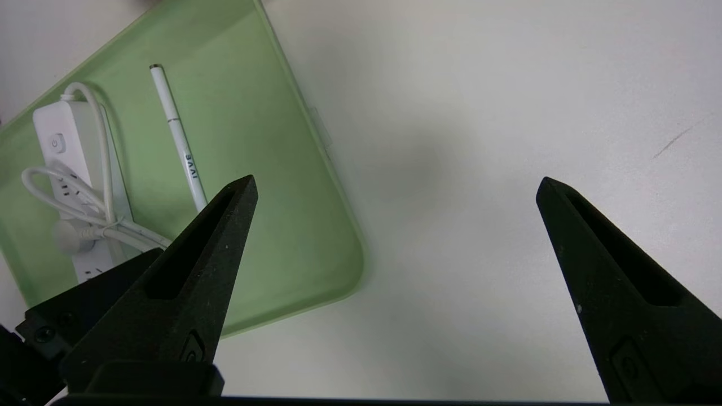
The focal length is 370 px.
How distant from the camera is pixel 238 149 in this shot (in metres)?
0.295

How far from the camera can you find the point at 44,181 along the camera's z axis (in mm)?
363

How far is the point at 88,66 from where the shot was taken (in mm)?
317

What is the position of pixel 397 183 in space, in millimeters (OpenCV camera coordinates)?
(24, -16, 264)

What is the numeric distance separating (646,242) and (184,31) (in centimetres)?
36.5

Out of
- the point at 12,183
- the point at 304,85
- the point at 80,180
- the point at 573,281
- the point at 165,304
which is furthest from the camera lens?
the point at 12,183

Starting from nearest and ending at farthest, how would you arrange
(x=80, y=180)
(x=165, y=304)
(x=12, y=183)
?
1. (x=165, y=304)
2. (x=80, y=180)
3. (x=12, y=183)

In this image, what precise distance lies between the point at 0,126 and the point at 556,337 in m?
0.546

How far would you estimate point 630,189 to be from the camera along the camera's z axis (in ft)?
0.728

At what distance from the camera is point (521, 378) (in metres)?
0.258

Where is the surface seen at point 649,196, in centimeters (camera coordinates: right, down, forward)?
(17.3, -0.5, 21.9)

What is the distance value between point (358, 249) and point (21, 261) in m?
0.387

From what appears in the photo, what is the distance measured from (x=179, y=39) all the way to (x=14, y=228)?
11.46 inches

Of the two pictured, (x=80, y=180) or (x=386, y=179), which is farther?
(x=80, y=180)

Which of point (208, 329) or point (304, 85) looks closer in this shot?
point (208, 329)

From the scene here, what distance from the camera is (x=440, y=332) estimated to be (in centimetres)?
27.1

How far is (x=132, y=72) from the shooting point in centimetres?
31.4

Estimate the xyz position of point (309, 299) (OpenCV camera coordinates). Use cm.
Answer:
(-4.4, 7.7, 29.7)

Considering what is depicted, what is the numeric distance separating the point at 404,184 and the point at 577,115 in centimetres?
11.7

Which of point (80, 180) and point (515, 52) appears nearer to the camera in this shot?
point (515, 52)

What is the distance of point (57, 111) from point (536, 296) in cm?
40.4

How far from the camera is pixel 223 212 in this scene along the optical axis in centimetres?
9.9

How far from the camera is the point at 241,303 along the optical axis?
0.318 m
